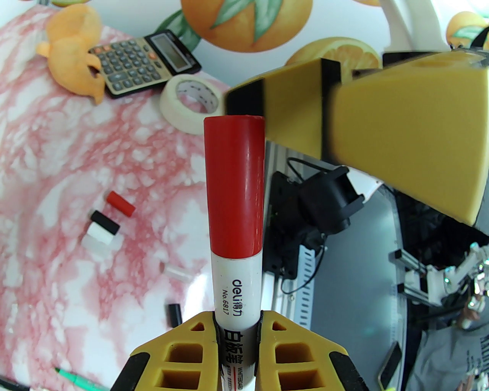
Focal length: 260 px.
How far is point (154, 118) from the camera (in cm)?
38.9
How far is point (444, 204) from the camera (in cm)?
4.0
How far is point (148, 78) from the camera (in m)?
0.387
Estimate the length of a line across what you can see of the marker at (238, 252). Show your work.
Physical span: about 1.4 cm
Endpoints: (211, 253), (261, 252)
Span in the image = sqrt((261 - 211)^2 + (253 - 252)^2) = 50 px
